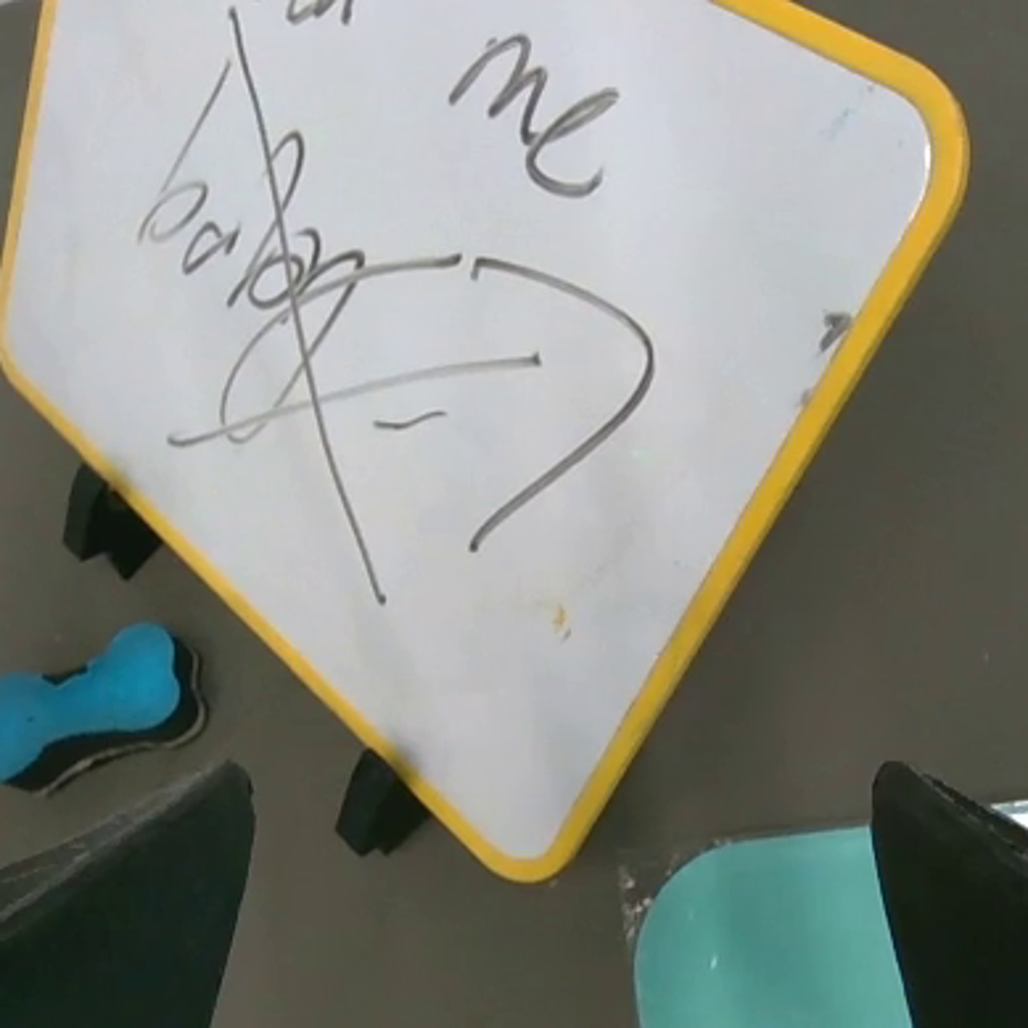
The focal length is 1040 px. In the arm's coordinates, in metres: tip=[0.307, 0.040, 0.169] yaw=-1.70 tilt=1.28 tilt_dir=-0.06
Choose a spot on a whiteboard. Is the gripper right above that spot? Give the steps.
Whiteboard: pixel (477, 429)
Where the gripper would land: (692, 928)
Gap right in the picture ≈ -0.039 m
Gap up in the picture ≈ 0.113 m
Picture right, in the arm's axes = (cos(yaw), sin(yaw)) = (cos(-1.70), sin(-1.70)) = (-0.129, -0.992)
Picture up, in the arm's axes = (-sin(yaw), cos(yaw)) = (0.992, -0.129)
Move = gap right × picture right + gap up × picture up = -0.039 × (-0.129, -0.992) + 0.113 × (0.992, -0.129) = (0.117, 0.024) m
Goal = tip + move = (0.307, 0.040) + (0.117, 0.024) = (0.424, 0.064) m
Length of the move = √(0.117² + 0.024²) = 0.119 m
Lined up (within 0.02 m)? 0.119 ≥ 0.02, so no
